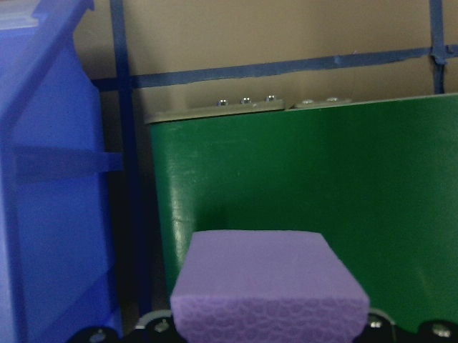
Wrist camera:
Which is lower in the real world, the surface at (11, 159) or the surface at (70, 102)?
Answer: The surface at (70, 102).
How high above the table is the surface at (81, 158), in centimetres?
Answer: About 6.6 centimeters.
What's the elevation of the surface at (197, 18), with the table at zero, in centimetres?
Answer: About 0.0 centimeters.
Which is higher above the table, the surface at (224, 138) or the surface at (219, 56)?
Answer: The surface at (224, 138).
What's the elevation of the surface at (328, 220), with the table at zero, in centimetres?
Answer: About 6.9 centimeters.
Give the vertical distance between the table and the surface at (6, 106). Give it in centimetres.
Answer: About 12.8 centimeters.
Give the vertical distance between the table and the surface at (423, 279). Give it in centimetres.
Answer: About 6.9 centimeters.
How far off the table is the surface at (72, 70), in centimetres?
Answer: About 5.6 centimeters.
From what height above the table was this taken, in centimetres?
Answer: About 25.8 centimeters.
